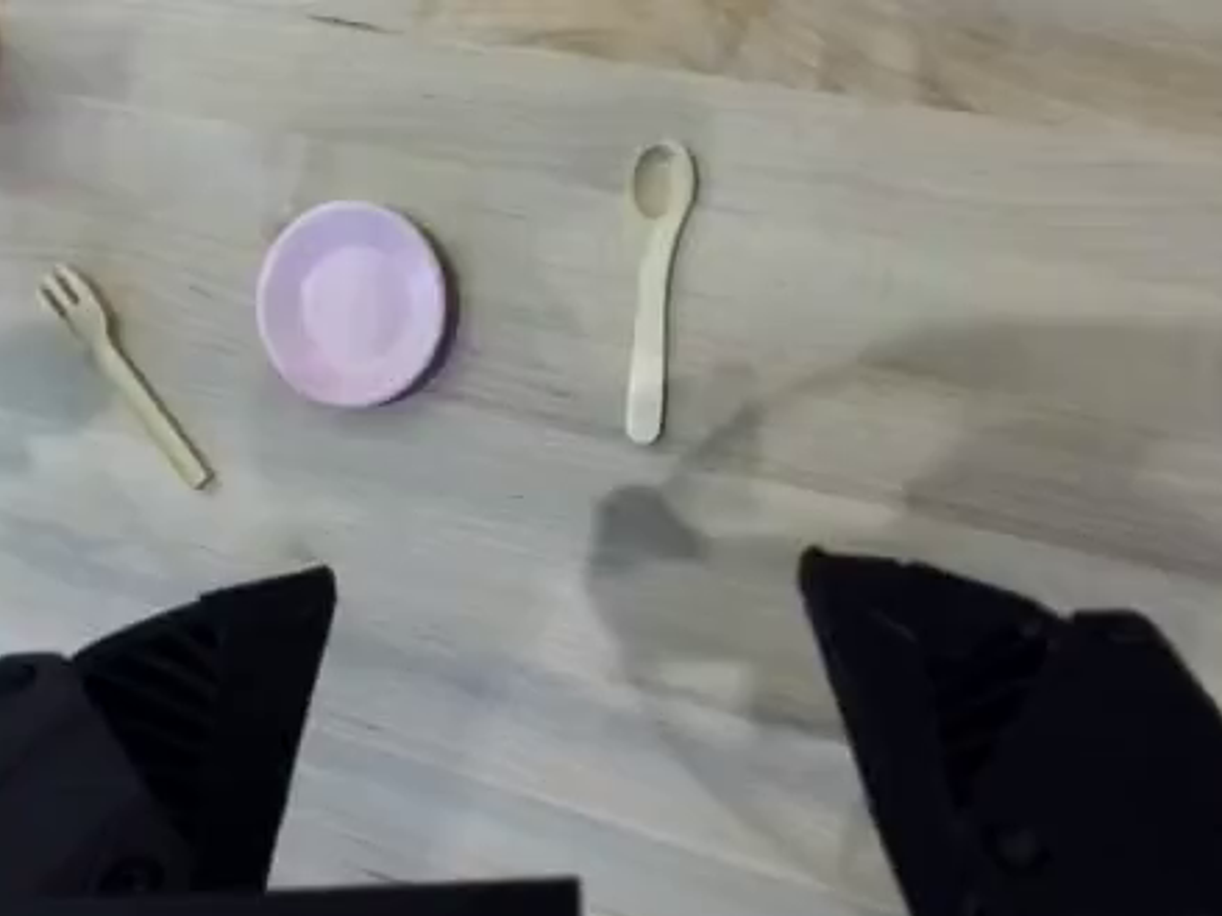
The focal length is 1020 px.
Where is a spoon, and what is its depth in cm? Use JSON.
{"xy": [666, 179], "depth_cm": 37.0}
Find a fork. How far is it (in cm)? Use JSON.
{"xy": [73, 302], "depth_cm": 43.8}
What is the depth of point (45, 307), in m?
0.44
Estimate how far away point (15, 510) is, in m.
0.46
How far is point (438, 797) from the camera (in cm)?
41.6
